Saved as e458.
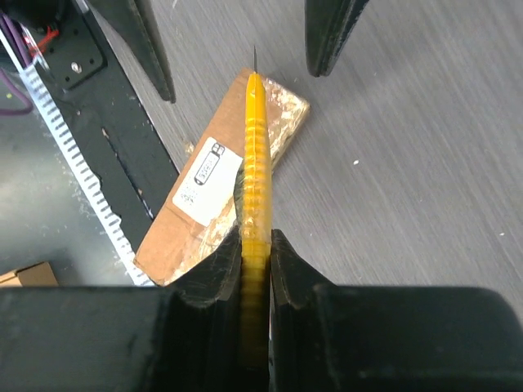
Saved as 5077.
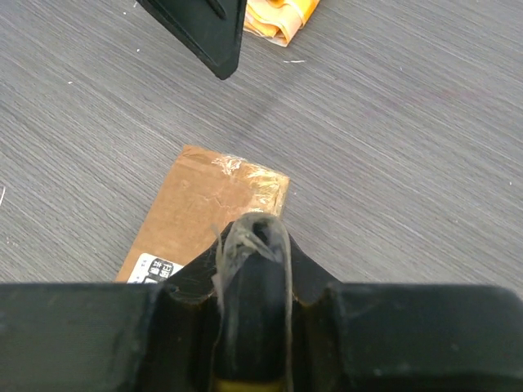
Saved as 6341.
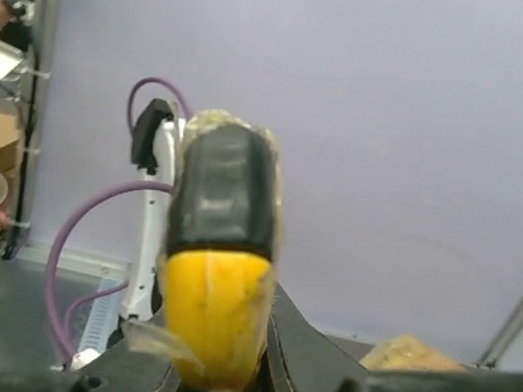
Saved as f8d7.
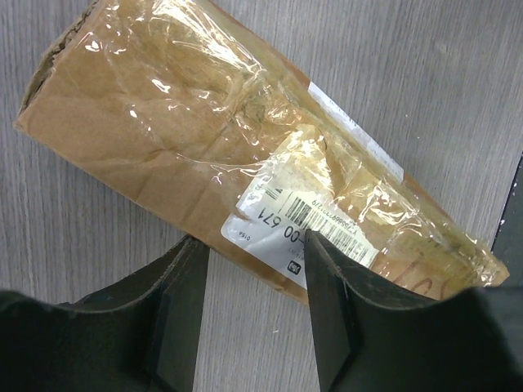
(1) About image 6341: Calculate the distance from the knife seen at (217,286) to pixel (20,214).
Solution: ~922 mm
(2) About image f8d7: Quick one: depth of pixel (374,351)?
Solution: ~61 mm
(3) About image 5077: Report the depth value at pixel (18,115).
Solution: ~288 mm
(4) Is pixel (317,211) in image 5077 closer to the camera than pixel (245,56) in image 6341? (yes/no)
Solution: yes
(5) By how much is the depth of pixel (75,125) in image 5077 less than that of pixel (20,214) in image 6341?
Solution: 606 mm
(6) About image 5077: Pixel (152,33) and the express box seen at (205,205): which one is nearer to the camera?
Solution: the express box seen at (205,205)
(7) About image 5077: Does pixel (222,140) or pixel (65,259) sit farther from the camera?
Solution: pixel (222,140)
